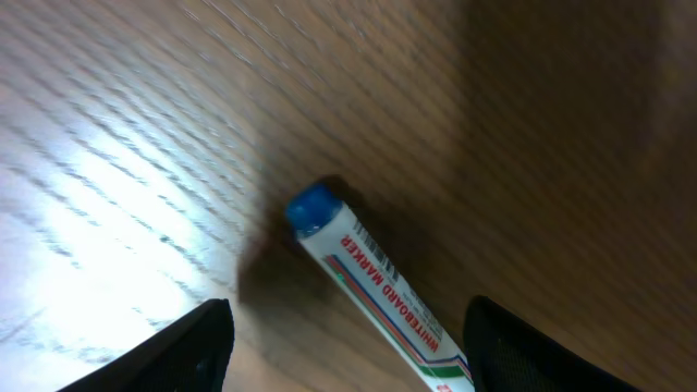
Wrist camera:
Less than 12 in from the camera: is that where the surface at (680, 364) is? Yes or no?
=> yes
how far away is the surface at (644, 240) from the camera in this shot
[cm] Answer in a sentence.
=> The depth of the surface at (644, 240) is 11.8 cm.
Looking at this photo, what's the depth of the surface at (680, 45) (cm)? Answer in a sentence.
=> From the lens, the surface at (680, 45) is about 10.3 cm away.
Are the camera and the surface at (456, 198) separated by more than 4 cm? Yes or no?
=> yes
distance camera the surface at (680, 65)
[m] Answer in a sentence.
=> The camera is separated from the surface at (680, 65) by 0.105 m.
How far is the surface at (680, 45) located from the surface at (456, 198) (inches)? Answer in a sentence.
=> As the crow flies, the surface at (680, 45) to the surface at (456, 198) is 3.1 in.
